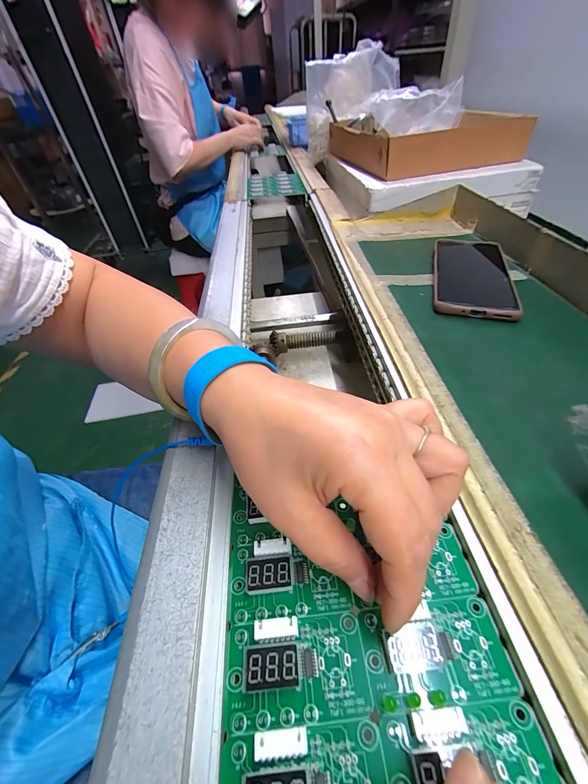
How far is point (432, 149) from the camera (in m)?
0.613
